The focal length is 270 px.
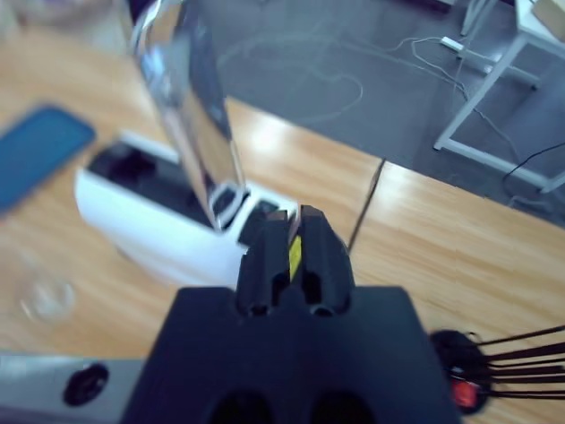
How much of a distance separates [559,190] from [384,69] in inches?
59.12

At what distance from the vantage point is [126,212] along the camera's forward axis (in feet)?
0.784

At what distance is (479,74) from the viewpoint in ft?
7.558

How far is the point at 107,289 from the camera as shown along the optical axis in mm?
403

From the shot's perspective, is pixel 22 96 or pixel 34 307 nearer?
pixel 34 307

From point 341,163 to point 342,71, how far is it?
1869 mm

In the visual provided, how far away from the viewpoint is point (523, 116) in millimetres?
2063

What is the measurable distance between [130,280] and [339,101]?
1856 mm

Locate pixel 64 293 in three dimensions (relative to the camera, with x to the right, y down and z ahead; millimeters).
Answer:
(-324, 121, 395)

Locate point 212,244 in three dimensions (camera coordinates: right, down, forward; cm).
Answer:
(-5.9, 2.7, 22.4)

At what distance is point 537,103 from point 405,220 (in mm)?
2728

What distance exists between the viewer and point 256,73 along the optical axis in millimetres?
1996

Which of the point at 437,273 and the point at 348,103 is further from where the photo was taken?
the point at 348,103

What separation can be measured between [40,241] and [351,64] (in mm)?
2326

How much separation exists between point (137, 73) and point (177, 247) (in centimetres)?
61.3

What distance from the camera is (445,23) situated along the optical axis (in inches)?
108.44

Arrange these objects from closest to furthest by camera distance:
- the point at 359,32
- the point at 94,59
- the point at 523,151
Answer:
the point at 94,59 → the point at 523,151 → the point at 359,32

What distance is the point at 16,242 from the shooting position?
1.411ft

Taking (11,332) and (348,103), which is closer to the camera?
(11,332)

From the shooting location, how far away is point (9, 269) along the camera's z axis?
0.408 meters

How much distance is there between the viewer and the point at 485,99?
2.126 meters

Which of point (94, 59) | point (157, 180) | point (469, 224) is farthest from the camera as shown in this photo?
point (94, 59)

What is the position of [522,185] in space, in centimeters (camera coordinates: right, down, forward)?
(152.2, -17.2, 162.7)
